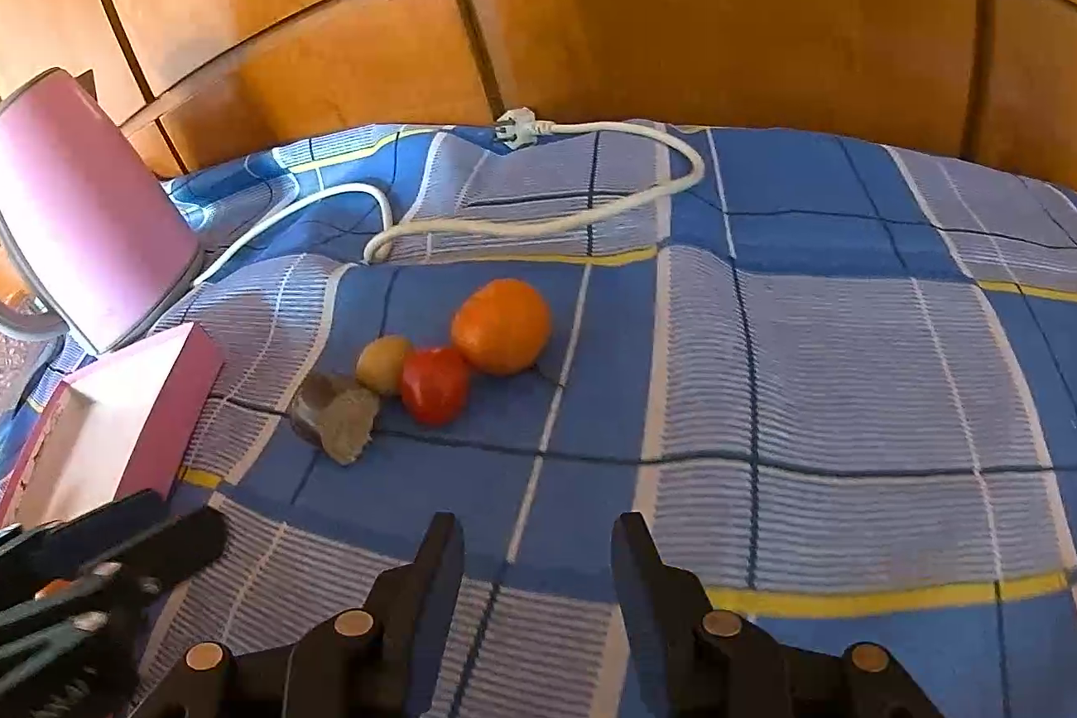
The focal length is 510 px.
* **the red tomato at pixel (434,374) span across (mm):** 28
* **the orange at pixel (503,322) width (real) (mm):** 38
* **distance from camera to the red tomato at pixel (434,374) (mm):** 194
